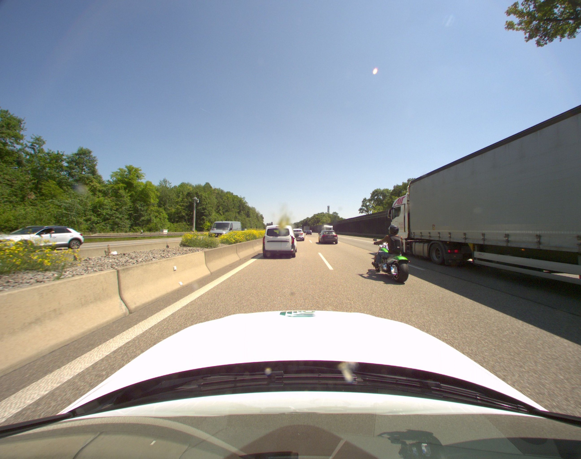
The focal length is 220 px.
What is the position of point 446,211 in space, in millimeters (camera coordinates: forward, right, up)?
(8661, 6037, 650)

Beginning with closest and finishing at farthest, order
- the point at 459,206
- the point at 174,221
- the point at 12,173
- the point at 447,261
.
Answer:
the point at 459,206 → the point at 447,261 → the point at 12,173 → the point at 174,221

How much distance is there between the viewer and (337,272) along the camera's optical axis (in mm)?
7644

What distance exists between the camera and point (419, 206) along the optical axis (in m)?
10.7

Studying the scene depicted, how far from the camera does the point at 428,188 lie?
9.84 meters

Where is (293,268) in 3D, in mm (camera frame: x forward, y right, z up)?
(8713, -46, -1583)

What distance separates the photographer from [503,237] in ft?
20.1

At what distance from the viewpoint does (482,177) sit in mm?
6863

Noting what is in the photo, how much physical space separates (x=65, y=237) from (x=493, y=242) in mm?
21862

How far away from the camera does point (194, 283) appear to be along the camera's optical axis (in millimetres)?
6310

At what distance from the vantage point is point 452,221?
8231mm

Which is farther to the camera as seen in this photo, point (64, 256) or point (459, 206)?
point (459, 206)

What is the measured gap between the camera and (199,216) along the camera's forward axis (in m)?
58.8

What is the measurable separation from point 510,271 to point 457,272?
150 cm

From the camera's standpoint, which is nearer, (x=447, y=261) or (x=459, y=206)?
(x=459, y=206)

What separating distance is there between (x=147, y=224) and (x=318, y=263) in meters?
47.5

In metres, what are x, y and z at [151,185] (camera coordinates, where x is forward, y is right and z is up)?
(46.62, -30.69, 9.03)

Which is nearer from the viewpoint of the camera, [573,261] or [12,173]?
[573,261]

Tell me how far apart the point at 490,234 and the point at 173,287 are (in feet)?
29.9

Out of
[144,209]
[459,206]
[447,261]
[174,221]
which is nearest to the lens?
[459,206]

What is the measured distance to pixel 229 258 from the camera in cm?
973

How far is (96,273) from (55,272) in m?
0.59

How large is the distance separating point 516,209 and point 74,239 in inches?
877
